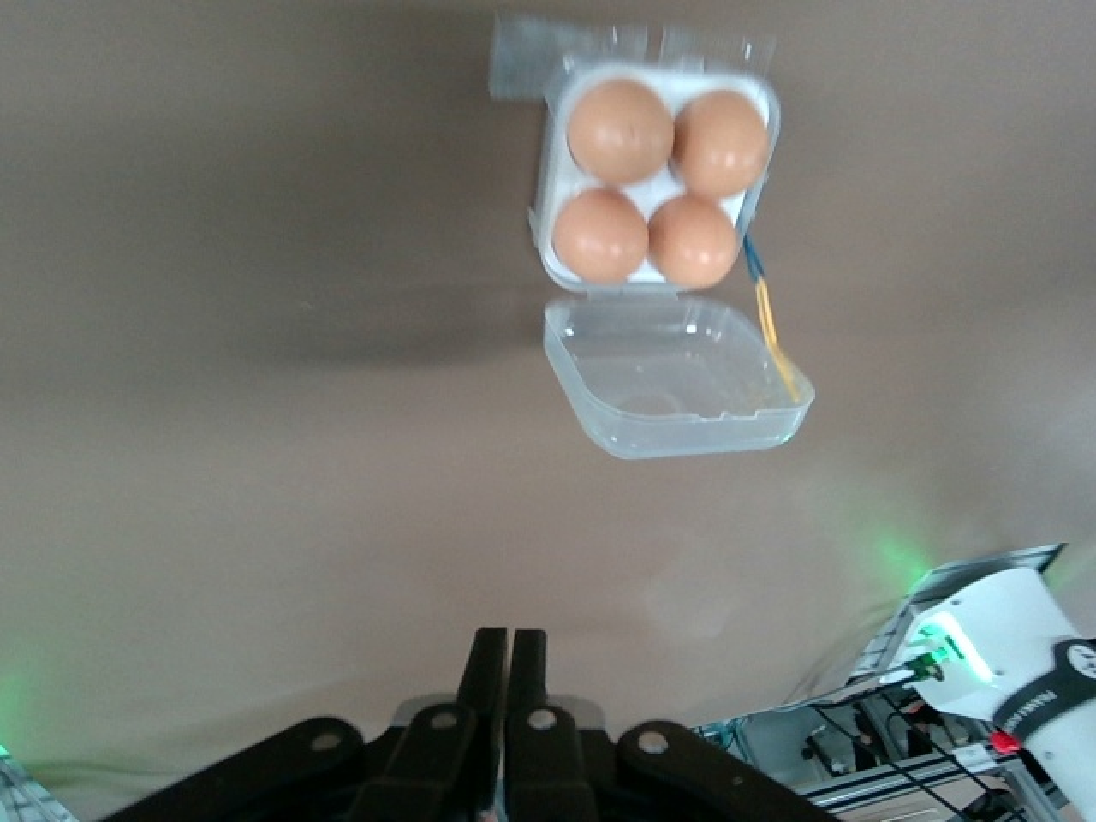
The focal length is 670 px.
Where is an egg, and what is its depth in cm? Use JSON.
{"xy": [619, 132], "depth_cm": 26.4}
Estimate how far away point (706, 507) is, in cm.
52.2
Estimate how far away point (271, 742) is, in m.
0.110
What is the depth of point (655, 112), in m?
0.266
